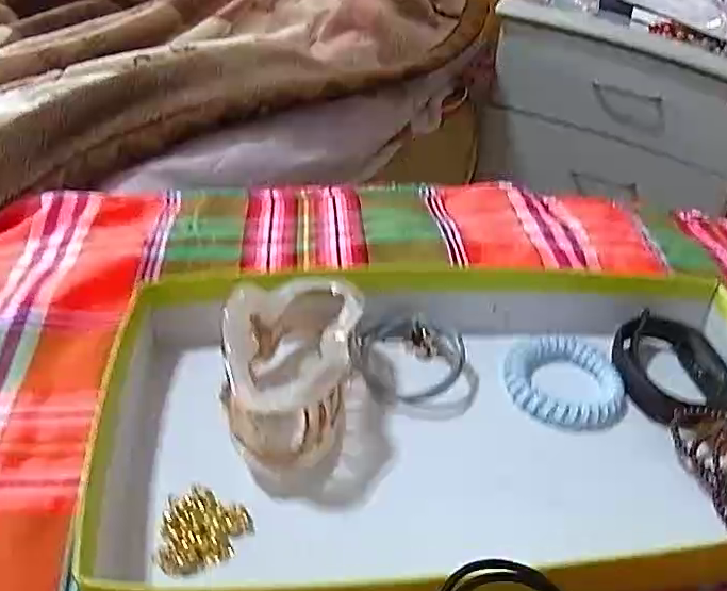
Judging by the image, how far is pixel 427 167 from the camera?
915 mm

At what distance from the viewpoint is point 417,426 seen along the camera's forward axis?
24.5 centimetres

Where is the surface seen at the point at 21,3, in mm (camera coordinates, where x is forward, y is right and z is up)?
(1143, -702, 652)

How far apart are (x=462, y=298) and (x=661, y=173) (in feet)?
2.391

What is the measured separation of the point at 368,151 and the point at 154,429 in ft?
1.800

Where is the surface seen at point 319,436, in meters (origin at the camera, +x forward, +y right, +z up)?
(0.221, -0.015, -0.048)

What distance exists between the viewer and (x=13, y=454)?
225 mm

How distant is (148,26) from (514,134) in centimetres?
60.4

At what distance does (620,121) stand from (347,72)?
0.423m

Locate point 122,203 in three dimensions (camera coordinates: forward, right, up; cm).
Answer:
(39.0, -14.9, 6.3)

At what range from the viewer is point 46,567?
184mm

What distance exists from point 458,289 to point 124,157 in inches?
13.49

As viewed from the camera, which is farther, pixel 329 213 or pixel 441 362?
pixel 329 213

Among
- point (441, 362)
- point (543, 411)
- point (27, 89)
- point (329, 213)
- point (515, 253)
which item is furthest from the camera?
point (27, 89)

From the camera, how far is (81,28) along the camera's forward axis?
97.9 cm

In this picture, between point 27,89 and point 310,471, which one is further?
point 27,89

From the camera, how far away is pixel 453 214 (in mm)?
397

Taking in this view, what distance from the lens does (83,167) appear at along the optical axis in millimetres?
488

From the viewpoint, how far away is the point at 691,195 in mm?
877

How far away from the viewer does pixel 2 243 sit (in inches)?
14.34

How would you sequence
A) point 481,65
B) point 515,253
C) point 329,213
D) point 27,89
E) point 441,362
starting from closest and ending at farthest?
point 441,362 → point 515,253 → point 329,213 → point 27,89 → point 481,65

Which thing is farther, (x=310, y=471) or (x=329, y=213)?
(x=329, y=213)

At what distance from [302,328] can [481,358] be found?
0.266 ft
